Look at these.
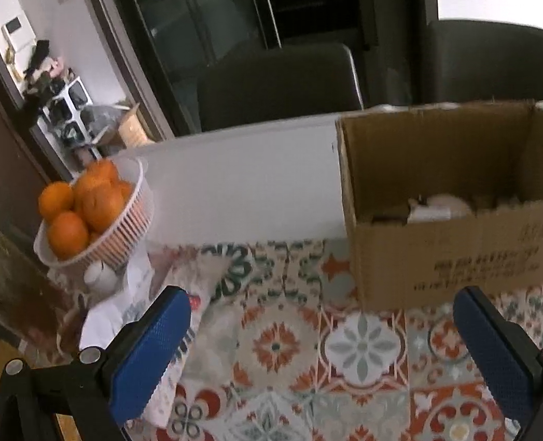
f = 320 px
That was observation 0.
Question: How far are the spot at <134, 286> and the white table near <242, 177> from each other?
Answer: 0.272 m

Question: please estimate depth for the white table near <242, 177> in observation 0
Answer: 0.534 m

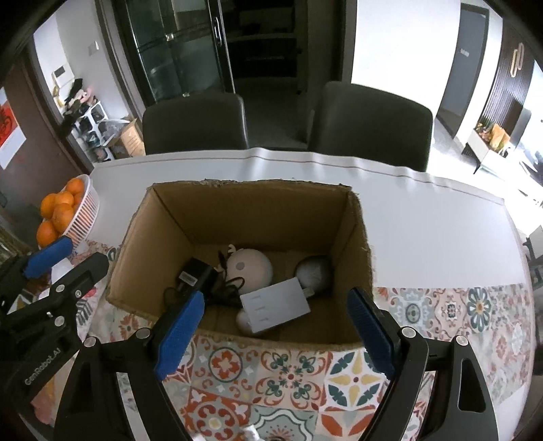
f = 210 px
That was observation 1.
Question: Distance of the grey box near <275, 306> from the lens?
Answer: 0.238 m

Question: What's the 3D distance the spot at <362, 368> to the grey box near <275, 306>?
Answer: 0.157 m

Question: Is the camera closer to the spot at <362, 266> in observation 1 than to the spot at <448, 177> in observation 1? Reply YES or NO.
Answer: YES

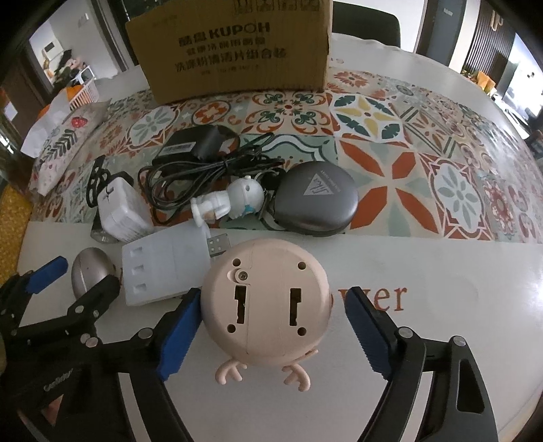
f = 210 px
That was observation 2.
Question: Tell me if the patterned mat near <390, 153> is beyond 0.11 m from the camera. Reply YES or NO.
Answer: YES

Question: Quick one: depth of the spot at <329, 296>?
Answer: 0.100 m

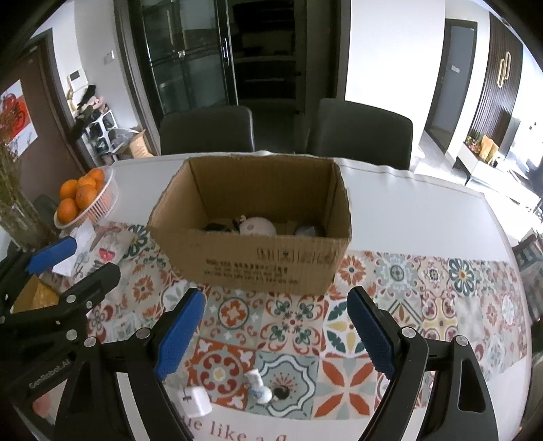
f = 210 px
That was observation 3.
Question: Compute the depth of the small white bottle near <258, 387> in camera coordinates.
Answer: 0.218 m

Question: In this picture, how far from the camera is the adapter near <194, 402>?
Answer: 0.185 m

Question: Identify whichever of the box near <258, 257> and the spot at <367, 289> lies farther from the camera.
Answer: The spot at <367, 289>

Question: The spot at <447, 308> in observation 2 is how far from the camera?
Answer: 0.114 m

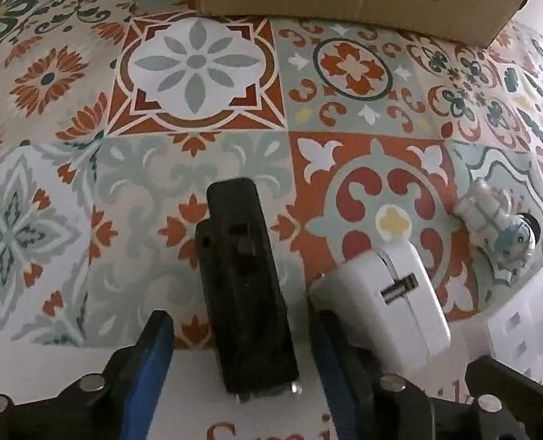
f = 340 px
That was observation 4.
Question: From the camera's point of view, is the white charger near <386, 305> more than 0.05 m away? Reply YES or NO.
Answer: YES

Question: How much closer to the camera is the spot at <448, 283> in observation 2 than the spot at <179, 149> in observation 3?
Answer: 0.514 m

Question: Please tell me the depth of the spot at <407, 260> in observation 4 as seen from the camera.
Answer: 0.103 m

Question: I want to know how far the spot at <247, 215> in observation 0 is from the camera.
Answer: 0.473 m

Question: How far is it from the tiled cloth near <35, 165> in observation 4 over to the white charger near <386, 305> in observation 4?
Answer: 0.170 m

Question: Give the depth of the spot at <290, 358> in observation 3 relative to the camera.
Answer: 0.259 m

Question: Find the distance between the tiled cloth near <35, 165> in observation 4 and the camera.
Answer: 0.142 m

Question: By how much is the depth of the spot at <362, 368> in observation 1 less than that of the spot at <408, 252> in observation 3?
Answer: 0.125 m

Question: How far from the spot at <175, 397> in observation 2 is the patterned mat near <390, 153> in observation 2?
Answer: 0.278 m

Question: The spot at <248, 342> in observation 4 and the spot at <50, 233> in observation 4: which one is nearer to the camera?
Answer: The spot at <248, 342> in observation 4

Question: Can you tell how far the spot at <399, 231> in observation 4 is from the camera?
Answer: 0.156 m

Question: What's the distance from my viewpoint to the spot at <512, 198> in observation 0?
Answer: 0.315 m

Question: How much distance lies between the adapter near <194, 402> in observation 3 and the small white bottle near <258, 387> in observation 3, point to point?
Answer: 0.087 m

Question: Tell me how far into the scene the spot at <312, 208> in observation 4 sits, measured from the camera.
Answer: 0.154 m

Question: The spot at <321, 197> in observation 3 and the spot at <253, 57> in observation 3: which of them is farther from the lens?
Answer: The spot at <253, 57> in observation 3

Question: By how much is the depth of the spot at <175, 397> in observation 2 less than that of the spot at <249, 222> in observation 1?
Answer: 0.156 m

